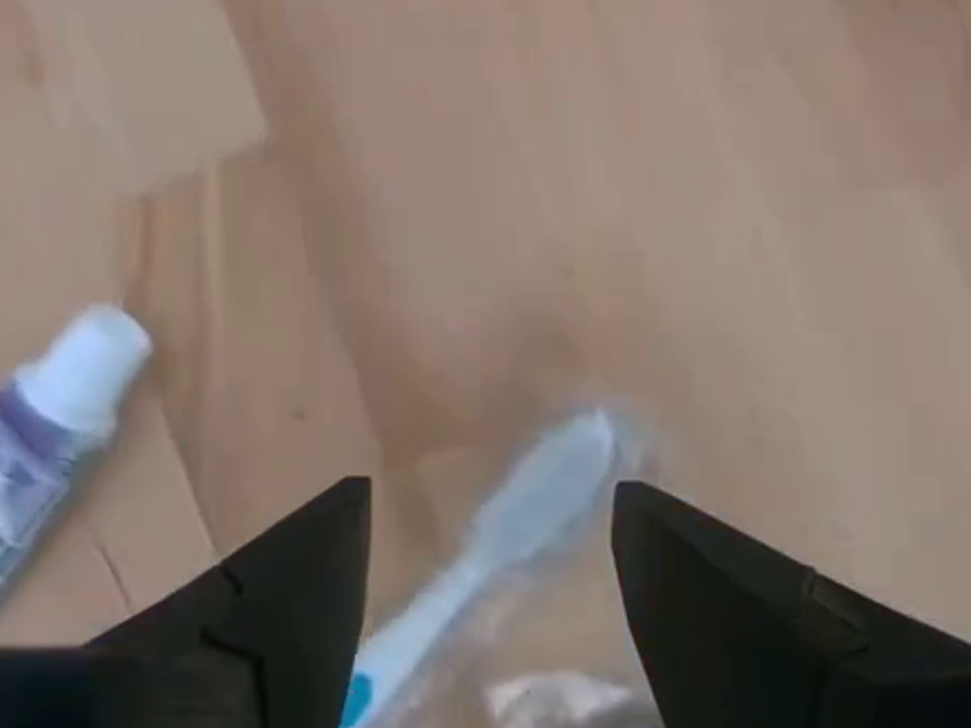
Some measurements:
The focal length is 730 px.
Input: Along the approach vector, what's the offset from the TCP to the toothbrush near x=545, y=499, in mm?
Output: 31 mm.
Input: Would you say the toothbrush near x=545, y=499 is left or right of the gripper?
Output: Right.
